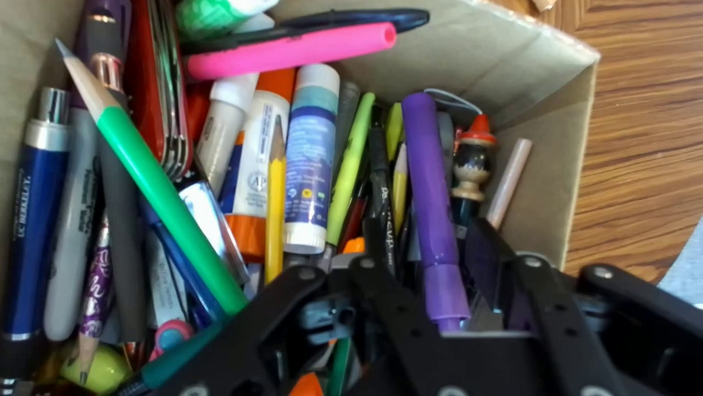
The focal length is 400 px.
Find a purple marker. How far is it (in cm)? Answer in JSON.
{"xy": [432, 186], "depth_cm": 19.2}
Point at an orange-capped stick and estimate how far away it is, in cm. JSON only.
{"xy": [260, 149], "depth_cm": 18.3}
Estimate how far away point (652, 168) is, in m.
0.312
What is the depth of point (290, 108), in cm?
20.2
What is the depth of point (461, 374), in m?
0.074
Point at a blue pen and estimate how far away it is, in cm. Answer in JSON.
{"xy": [42, 220], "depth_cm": 13.8}
